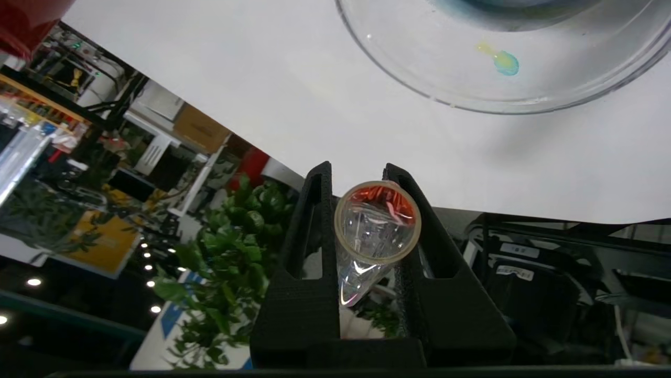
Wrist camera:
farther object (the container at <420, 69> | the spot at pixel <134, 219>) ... the spot at pixel <134, 219>
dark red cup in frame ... true
